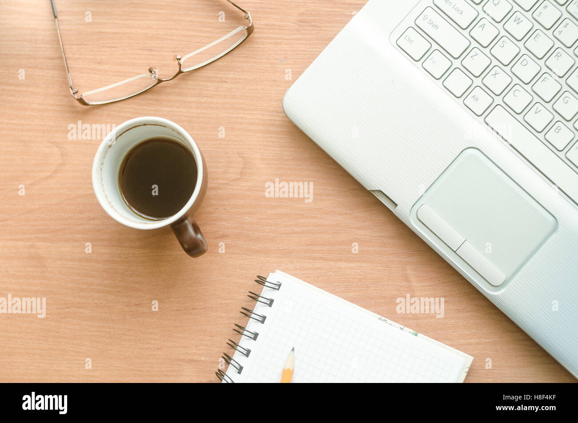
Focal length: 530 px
depth of the notebook spiral binding ... 38.1 cm
the white mug grip opening ... 7.1 cm
the keyboard key at (443, 32) longest visible dimension ... 3.8 cm
the pencil width ... 0.8 cm
